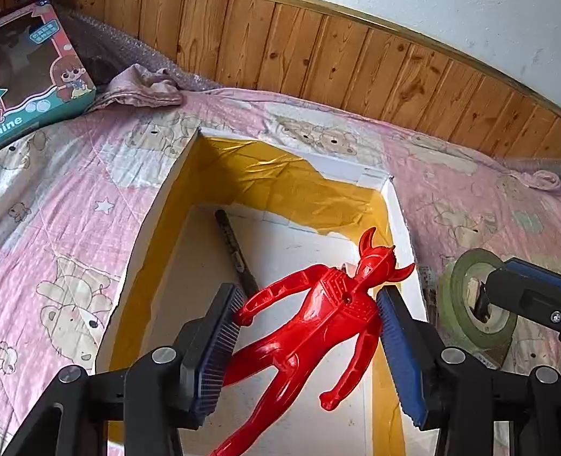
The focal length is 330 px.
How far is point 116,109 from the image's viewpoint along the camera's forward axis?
19.97 inches

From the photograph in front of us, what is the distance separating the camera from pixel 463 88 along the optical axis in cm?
59.8

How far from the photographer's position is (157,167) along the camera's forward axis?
1.521ft

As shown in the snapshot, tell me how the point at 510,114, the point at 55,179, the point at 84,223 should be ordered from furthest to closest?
1. the point at 510,114
2. the point at 55,179
3. the point at 84,223

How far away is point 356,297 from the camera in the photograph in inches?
4.24

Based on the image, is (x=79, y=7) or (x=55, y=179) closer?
(x=55, y=179)

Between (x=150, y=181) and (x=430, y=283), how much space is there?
1.319ft

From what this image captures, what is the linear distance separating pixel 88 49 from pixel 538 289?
0.775 metres

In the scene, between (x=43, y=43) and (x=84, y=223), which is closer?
(x=84, y=223)

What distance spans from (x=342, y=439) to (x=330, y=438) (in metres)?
0.011

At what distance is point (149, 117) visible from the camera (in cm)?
53.7

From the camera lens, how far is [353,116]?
0.667 m

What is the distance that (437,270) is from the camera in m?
0.439

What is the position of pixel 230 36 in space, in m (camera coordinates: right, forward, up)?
(-0.106, 0.571, 0.372)

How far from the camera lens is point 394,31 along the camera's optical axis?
533mm

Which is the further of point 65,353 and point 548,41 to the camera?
point 548,41

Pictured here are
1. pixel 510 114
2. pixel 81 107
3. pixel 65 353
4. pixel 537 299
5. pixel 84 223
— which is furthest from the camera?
pixel 510 114

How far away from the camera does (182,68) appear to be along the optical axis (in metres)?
0.620

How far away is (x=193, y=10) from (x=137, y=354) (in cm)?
59.7

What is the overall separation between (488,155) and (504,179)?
0.077 m

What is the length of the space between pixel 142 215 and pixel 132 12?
45.8cm

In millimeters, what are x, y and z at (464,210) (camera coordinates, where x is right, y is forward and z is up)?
(345, 557, 29)

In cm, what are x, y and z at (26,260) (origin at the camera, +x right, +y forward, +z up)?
(-30.5, 31.0, -4.4)
